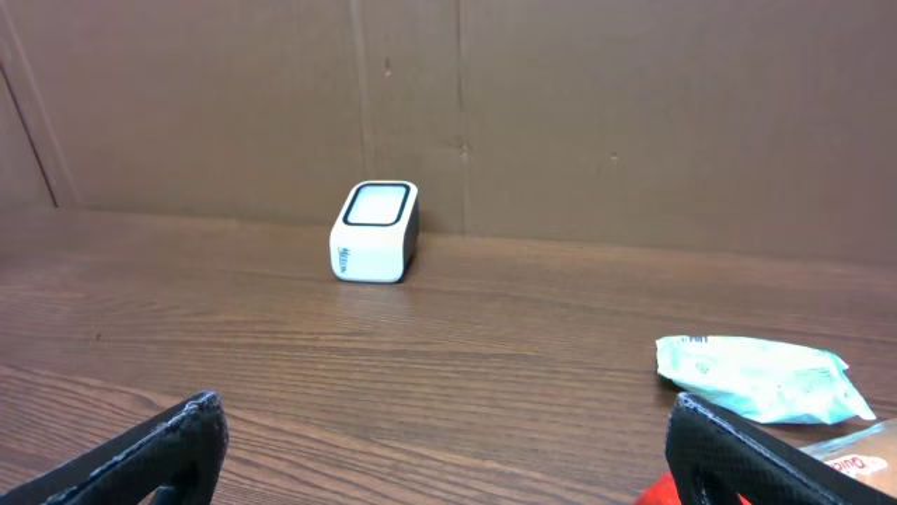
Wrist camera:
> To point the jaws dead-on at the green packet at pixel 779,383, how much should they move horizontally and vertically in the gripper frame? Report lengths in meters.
You'd move 0.239 meters to the right and 0.150 meters down.
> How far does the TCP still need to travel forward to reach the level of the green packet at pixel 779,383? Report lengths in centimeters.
Roughly 18.4 centimeters ahead of the tips.
